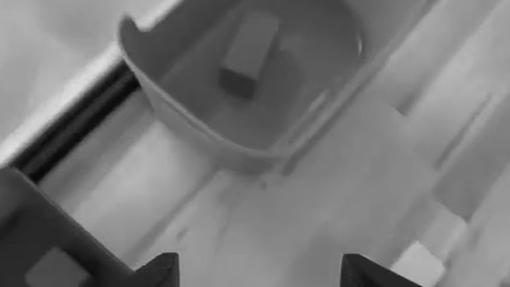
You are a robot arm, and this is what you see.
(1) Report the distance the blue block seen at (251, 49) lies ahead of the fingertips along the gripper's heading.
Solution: The axial distance from the jaws to the blue block seen at (251, 49) is 23.8 cm.
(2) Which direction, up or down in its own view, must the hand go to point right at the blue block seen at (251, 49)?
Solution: In the camera picture, the vertical way to aim at the blue block seen at (251, 49) is up.
